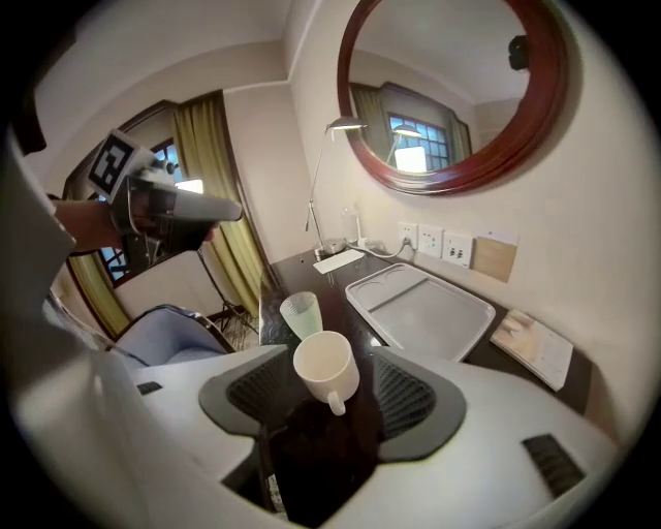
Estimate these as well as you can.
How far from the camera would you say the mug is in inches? 9.2
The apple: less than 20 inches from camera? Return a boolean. No apple visible.
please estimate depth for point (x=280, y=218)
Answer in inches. 51.0
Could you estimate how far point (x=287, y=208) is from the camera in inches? 50.7
